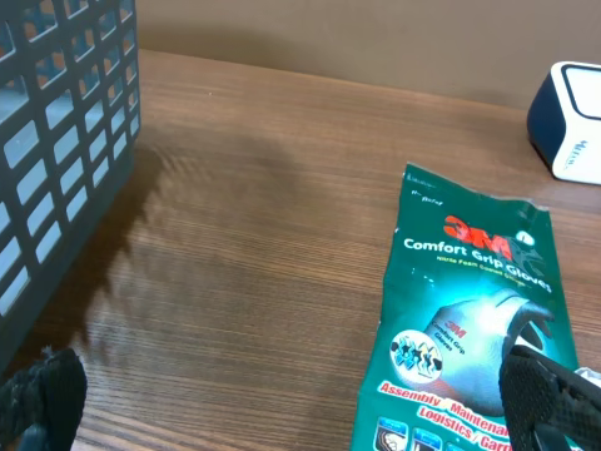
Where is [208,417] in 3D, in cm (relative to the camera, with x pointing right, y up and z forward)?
(-5.2, -10.8, 22.5)

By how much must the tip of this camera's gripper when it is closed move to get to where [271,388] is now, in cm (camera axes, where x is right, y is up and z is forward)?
(-1.5, -6.3, 14.6)

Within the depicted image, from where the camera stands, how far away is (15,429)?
0.070m

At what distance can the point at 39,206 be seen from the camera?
0.751 feet

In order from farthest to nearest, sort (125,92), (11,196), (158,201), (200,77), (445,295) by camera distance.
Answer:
(200,77)
(158,201)
(125,92)
(445,295)
(11,196)

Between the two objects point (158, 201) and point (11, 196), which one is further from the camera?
point (158, 201)

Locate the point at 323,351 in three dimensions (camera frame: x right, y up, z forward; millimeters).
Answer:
(15, -82, 263)

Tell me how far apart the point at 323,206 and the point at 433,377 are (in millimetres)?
183

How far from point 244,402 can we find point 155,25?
54.8 cm

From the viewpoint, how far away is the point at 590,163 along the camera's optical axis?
426mm

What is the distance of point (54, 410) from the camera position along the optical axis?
81 mm

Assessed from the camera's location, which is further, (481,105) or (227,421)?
(481,105)

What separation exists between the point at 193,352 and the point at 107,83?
0.190 m

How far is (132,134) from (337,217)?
0.191m

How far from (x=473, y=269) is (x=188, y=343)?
20.6 centimetres

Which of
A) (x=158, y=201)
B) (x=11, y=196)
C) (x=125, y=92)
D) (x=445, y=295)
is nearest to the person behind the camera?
(x=11, y=196)

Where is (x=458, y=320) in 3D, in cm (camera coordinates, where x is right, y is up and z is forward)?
(10.2, -6.1, 26.2)

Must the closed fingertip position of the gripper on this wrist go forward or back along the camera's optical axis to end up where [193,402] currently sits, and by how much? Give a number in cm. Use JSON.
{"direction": "forward", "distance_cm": 13.6}

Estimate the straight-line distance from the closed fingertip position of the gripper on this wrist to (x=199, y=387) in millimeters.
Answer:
165

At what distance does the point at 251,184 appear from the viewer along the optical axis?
38.3 cm

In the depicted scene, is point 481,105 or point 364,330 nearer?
point 364,330

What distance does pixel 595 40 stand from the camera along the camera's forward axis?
50.8 cm

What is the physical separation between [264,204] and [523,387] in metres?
0.295

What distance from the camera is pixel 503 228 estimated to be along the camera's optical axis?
34.6cm

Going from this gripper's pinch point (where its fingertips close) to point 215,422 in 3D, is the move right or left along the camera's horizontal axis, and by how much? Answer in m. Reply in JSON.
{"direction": "left", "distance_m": 0.045}

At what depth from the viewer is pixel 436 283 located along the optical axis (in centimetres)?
28.4

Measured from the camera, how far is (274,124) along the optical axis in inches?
18.57
